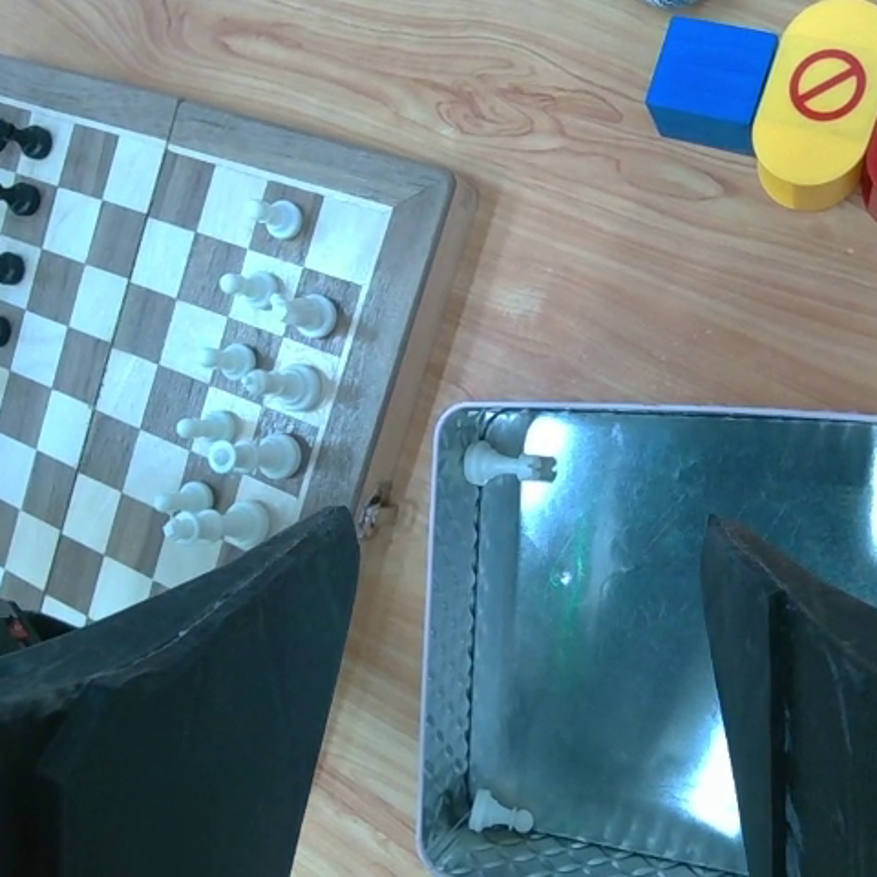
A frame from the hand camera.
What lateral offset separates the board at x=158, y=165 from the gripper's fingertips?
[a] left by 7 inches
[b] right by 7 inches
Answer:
a
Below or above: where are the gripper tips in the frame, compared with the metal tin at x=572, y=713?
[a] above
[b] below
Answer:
a
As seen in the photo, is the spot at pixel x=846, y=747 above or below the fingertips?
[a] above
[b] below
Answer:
b
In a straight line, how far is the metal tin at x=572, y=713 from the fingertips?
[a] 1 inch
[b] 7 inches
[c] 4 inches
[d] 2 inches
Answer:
b
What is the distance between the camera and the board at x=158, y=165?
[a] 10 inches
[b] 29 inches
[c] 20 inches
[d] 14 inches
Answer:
d
